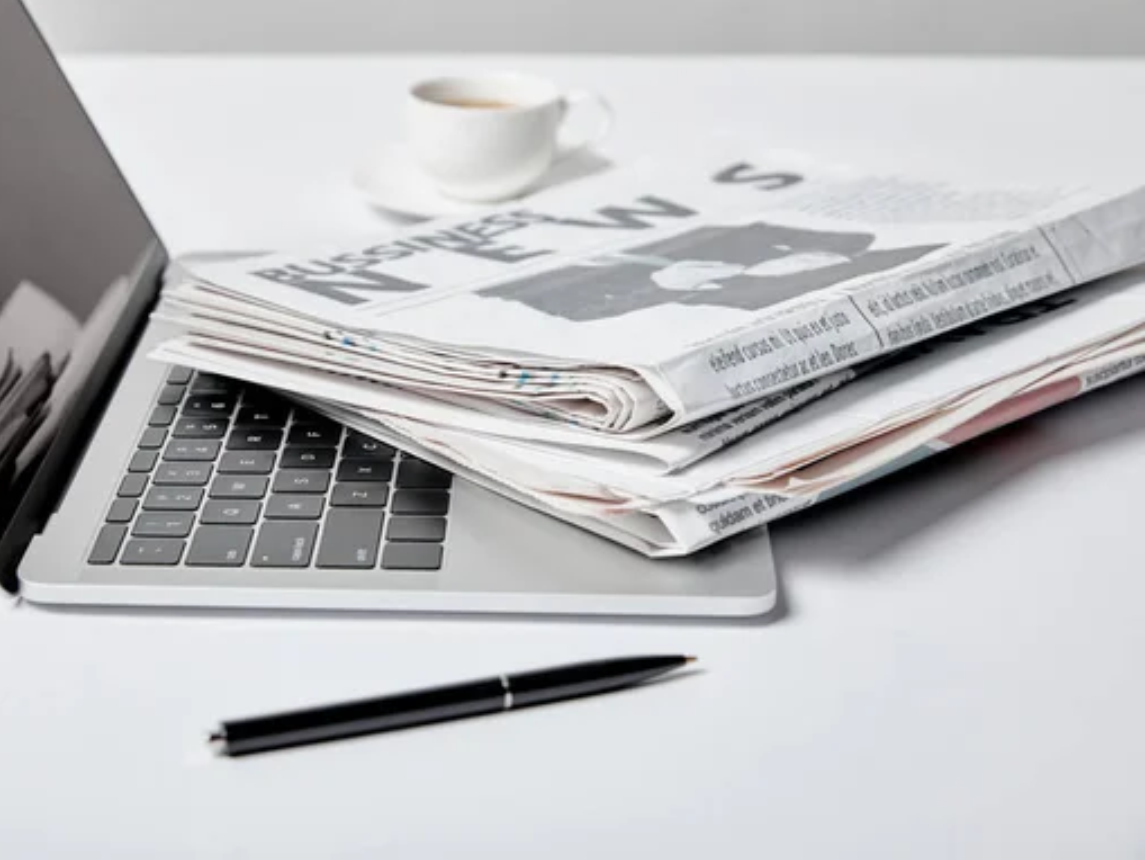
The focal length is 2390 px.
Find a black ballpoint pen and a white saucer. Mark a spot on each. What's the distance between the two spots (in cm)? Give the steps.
Black ballpoint pen: pixel (437, 705), depth ≈ 70.0 cm
White saucer: pixel (428, 201), depth ≈ 107.9 cm
Difference in the image plane ≈ 18.1 cm
Depth difference = 107.9 - 70.0 = 37.9 cm
Distance = √(difference in the image plane² + depth difference²) = √(18.1² + 37.9²) = 42.0 cm
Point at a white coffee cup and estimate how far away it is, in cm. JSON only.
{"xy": [493, 131], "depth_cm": 106.2}
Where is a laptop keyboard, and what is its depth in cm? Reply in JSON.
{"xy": [268, 489], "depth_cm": 79.3}
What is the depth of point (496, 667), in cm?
72.1
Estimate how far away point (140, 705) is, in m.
0.711
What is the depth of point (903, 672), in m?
0.719
